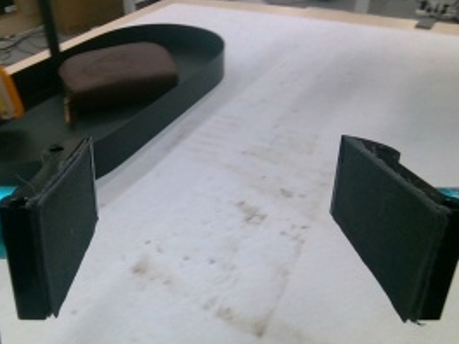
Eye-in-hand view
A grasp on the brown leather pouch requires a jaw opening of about 11 cm.
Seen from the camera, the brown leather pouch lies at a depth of 35 cm.
